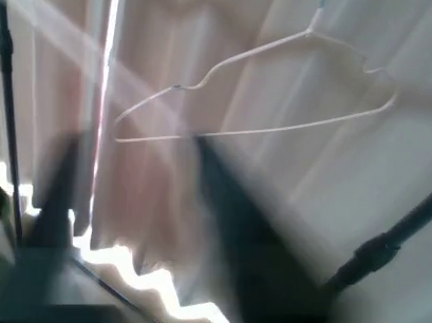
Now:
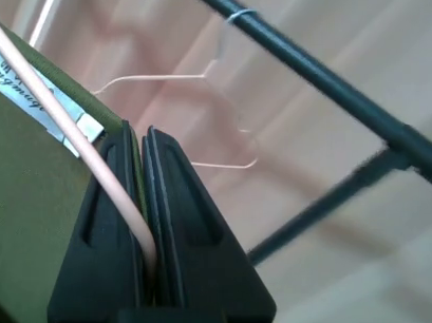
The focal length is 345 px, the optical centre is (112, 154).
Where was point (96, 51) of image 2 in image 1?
[173, 34]
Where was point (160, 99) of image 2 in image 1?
[253, 62]
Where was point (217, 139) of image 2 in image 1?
[334, 86]
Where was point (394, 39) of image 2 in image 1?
out of view
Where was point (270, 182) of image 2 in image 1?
[417, 116]
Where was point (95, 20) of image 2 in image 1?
[164, 4]
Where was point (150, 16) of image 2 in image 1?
out of view
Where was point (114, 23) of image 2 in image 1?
out of view
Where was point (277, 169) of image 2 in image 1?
[423, 100]
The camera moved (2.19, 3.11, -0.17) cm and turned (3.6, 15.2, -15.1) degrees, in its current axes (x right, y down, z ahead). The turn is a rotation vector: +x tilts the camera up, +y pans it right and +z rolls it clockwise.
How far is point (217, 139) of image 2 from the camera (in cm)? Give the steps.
Match in image 1: (334, 86)
Lens distortion: small
Without the rotation = (334, 86) rotated by (-3.6, -15.2, 15.1) degrees = (227, 156)
Disparity in y = 156 − 139 = 17 px
Pixels from centre = 156 − 154 = 2 px
Depth = (focal length × move down − pixels from centre × move ahead) ÷ disparity = (345 × 3.11 − 2 × (-0.17)) ÷ 17 = (1072.95 − (-0.34)) ÷ 17 = 1073.29 ÷ 17 = 63.1 cm
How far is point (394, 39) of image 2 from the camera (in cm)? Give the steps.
Match in image 1: out of view, so can't triangulate
Estimated depth ≈ 45.1 cm
